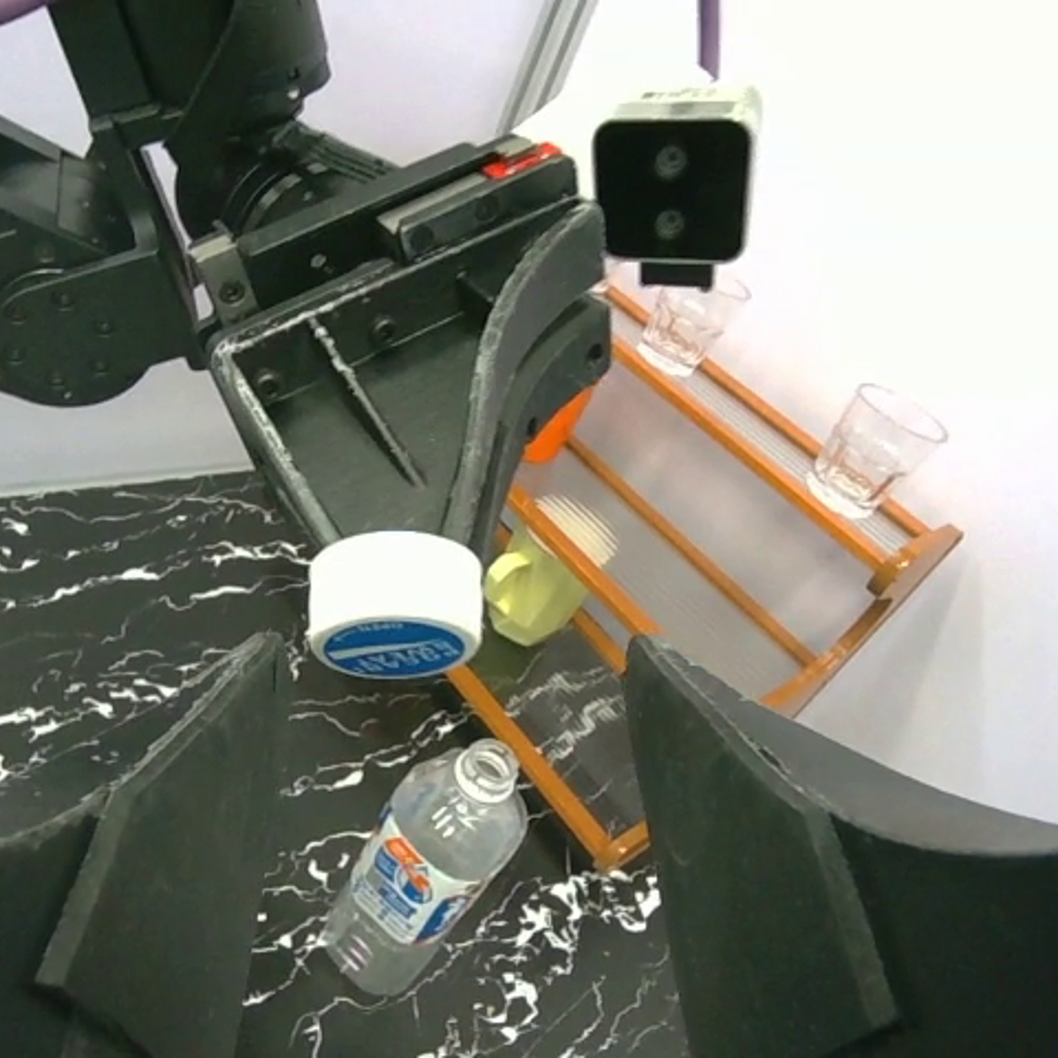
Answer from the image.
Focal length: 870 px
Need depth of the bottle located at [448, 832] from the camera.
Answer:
The bottle located at [448, 832] sits about 428 mm away.
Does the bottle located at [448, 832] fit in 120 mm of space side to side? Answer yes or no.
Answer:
yes
